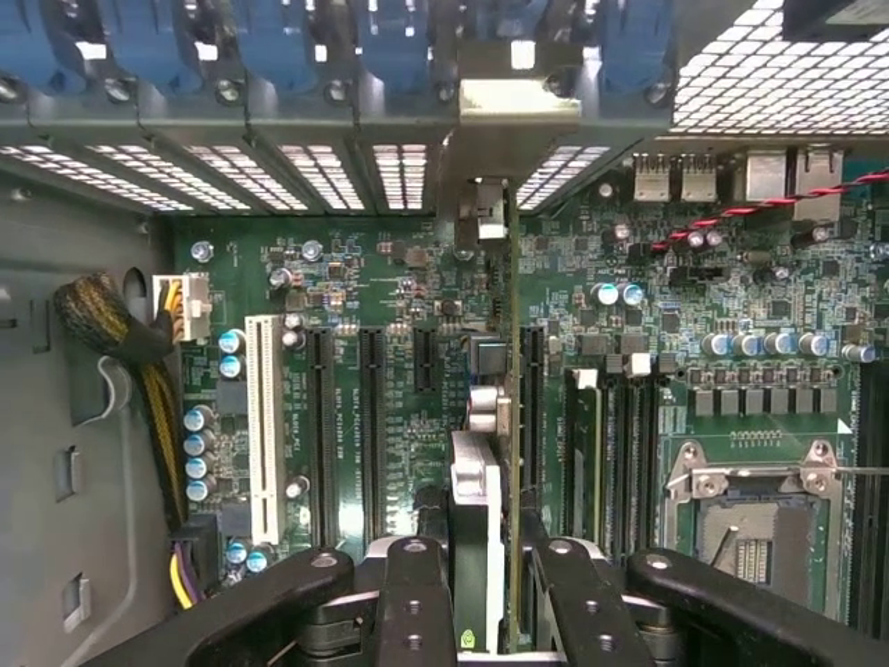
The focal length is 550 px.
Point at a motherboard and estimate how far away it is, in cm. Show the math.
Location: (689, 378)
Endpoints: (183, 365), (855, 403)
Size in pixels = sqrt((855 - 183)^2 + (403 - 365)^2) = 673 px
Physical size: about 27.3 cm
Depth = focal length * physical size / size in pixels = 550 * 27.3 / 673 = 22.3 cm
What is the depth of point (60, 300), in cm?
14.1
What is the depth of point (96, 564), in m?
0.17
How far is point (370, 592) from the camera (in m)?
0.10
